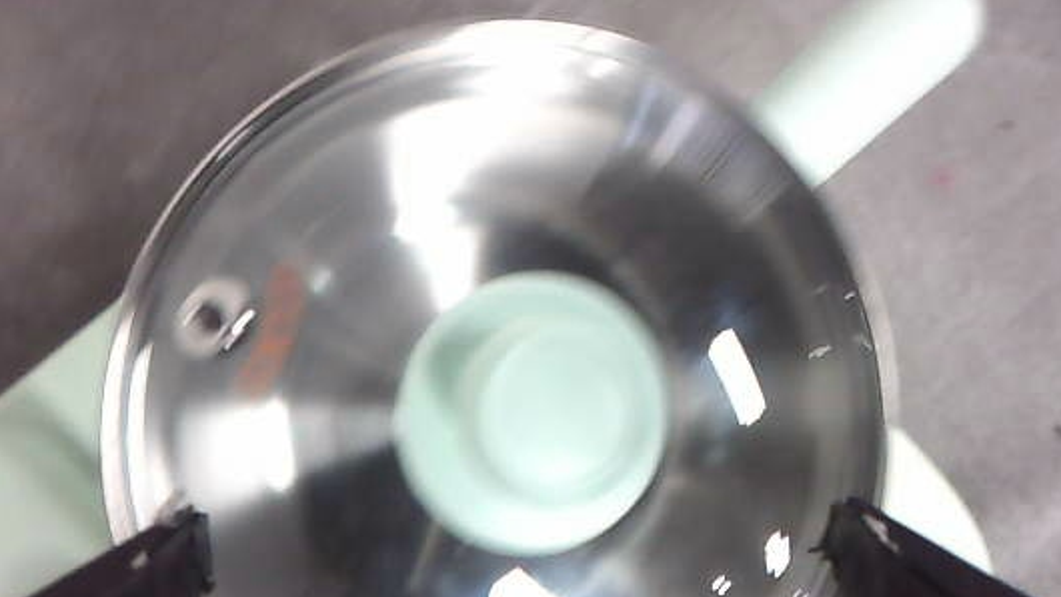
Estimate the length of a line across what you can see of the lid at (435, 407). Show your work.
Physical size ≈ 15.5 cm
Endpoints: (107, 407), (879, 407)
Size in the image = 879 − 107 = 772 px
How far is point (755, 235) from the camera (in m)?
0.19
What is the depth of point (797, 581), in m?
0.19
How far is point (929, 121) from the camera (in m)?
0.36
